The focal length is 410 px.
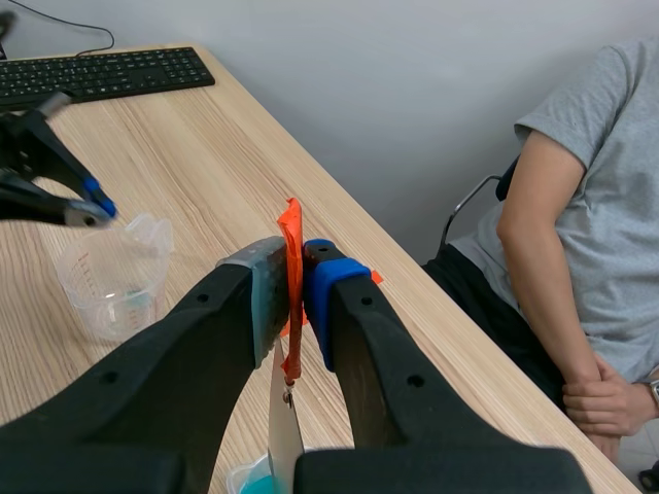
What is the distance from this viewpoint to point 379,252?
571mm

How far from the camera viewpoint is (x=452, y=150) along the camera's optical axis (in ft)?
3.18

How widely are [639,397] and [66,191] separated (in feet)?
2.94

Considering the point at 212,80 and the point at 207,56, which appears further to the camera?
the point at 207,56

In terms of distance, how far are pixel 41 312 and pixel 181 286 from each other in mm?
141

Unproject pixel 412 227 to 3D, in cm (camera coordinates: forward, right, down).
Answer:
(116.7, 22.3, -4.9)

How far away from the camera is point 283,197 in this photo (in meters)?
0.60

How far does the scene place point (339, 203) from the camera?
62.0 centimetres

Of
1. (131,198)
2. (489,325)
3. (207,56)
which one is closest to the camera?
(131,198)

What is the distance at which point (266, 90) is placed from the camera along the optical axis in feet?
2.94

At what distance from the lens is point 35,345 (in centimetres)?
39.5

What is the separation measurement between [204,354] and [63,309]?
435 millimetres

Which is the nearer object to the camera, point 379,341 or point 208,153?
point 379,341

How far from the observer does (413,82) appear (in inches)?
33.65

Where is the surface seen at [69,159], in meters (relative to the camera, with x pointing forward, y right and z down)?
(0.286, -0.191, -0.062)

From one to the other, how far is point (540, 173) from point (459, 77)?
0.29 meters

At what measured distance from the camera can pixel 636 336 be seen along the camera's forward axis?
690 millimetres

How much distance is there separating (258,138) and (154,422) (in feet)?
2.15

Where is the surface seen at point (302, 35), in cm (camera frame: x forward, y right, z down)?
(80.5, -6.6, -42.2)

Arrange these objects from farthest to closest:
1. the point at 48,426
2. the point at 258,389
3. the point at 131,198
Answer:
the point at 131,198, the point at 258,389, the point at 48,426

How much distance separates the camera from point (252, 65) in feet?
2.81

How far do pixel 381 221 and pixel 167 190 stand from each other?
2.298 ft

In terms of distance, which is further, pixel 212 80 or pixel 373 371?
pixel 212 80
